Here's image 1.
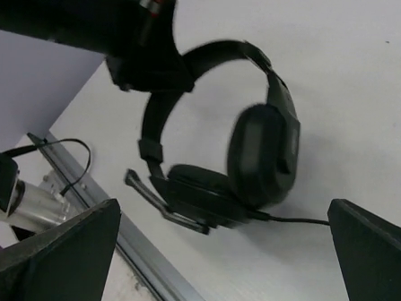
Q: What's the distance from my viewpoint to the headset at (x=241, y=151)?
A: 27.7 centimeters
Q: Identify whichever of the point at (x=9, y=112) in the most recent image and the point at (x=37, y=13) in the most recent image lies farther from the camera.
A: The point at (x=9, y=112) in the most recent image
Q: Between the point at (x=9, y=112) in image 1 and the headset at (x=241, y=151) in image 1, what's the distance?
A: 65.6 centimeters
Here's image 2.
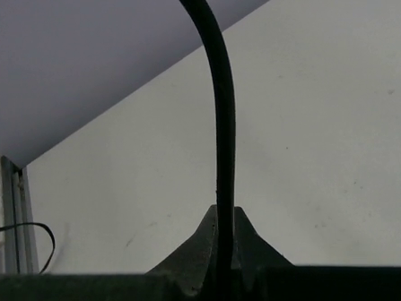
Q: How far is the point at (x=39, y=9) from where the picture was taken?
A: 50.1 centimeters
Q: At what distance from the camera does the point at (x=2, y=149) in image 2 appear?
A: 60.4 centimeters
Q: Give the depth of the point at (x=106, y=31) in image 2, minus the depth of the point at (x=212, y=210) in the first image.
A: 24.7 centimeters
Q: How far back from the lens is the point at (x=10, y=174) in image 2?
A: 59.6 centimeters
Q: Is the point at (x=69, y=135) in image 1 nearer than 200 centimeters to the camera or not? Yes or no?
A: Yes
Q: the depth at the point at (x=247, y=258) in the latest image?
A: 8.4 centimeters
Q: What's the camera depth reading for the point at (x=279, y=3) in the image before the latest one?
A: 55.1 centimeters
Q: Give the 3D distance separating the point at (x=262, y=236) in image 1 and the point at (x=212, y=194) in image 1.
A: 10.7 centimeters
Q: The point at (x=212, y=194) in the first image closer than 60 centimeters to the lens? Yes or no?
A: Yes
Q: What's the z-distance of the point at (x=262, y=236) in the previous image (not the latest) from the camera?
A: 37.6 centimeters
